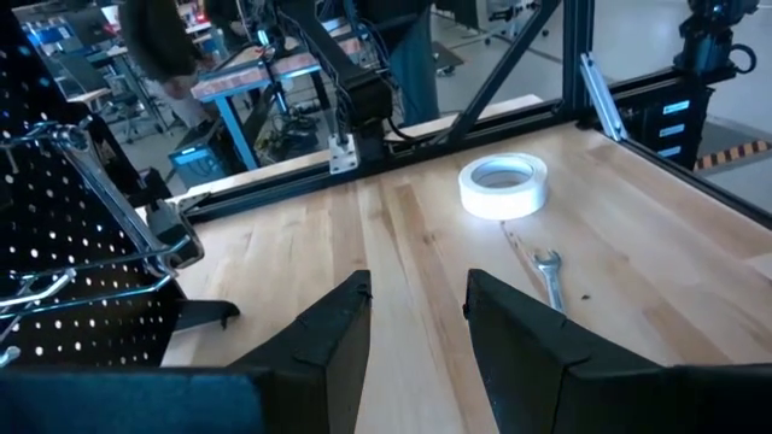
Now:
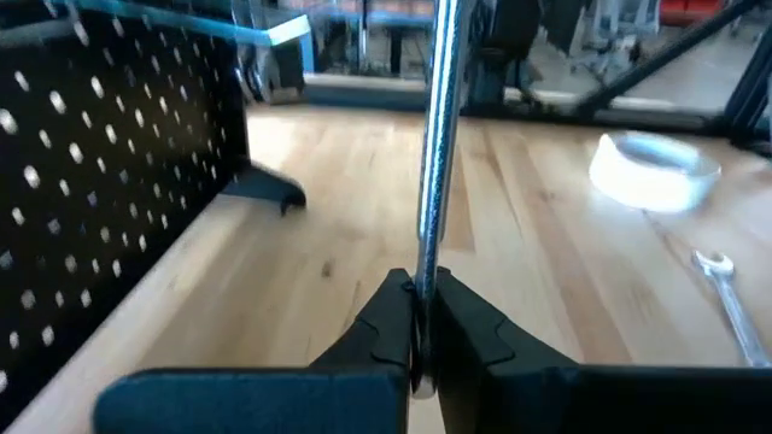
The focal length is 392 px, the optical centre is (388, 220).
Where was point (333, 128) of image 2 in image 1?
[257, 229]
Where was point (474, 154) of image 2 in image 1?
[372, 215]
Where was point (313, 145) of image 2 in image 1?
[242, 253]
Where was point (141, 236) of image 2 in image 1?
hidden
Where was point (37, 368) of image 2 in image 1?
out of view
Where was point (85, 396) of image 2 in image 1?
out of view
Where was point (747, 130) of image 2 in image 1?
[586, 109]
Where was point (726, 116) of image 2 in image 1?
[566, 103]
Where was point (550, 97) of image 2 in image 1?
[427, 133]
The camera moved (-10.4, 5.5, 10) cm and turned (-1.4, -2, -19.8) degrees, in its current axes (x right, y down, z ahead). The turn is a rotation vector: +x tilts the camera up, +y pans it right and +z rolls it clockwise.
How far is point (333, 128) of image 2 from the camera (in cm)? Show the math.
Match in image 1: (257, 229)
Lens distortion: small
Without the rotation = (257, 229) rotated by (1.4, 2, 19.8) degrees = (278, 177)
Parallax in x = 278 − 333 = -55 px
Pixels from centre = 278 − 388 = -110 px
Depth = (focal length × move right − pixels from centre × move ahead) / parallax = (392 × (-10.4) − (-110) × 10) / (-55) = (-4076.8 − (-1100)) / (-55) = -2976.8 / (-55) = 54.1 cm
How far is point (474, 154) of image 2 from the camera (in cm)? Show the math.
Match in image 1: (372, 215)
Lens distortion: small
Without the rotation = (372, 215) rotated by (1.4, 2, 19.8) degrees = (390, 203)
Parallax in x = 390 − 474 = -84 px
Pixels from centre = 390 − 388 = 2 px
Depth = (focal length × move right − pixels from centre × move ahead) / parallax = (392 × (-10.4) − 2 × 10) / (-84) = (-4076.8 − 20) / (-84) = -4096.8 / (-84) = 48.8 cm
